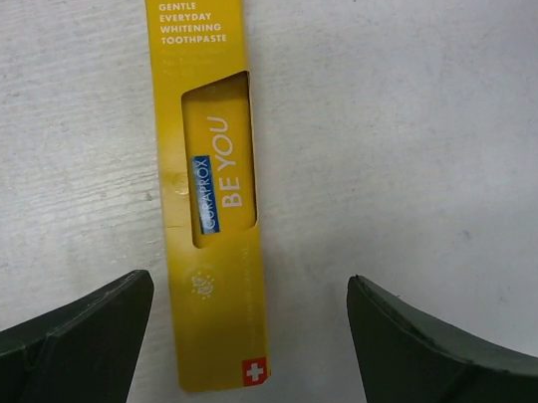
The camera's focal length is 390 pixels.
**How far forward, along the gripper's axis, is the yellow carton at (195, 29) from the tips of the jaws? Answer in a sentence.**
Projected onto the approach axis, the distance from the fingertips to the yellow carton at (195, 29) comes to 7.8 cm.

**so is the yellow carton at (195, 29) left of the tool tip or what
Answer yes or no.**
yes

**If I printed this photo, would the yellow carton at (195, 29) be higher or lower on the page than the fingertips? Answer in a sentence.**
The yellow carton at (195, 29) is higher in the photo.

